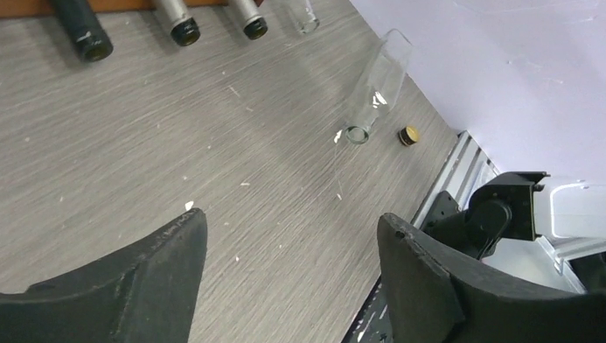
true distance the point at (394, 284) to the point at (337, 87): 46.1 cm
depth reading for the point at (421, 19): 67.6 cm
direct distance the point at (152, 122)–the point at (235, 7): 18.3 cm
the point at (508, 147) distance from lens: 71.1 cm
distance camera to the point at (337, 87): 54.6 cm
